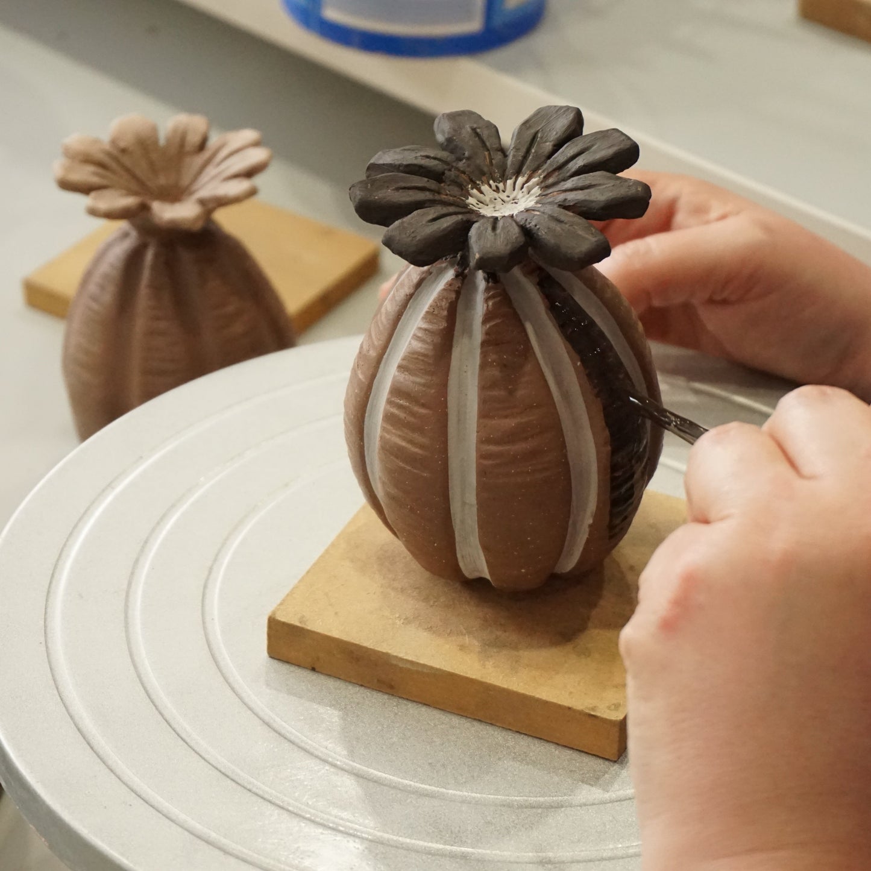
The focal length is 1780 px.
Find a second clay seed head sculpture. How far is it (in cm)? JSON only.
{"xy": [502, 354], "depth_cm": 43.8}
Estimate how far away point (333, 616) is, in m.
0.474
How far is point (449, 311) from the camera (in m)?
0.439
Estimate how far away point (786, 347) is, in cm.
58.1
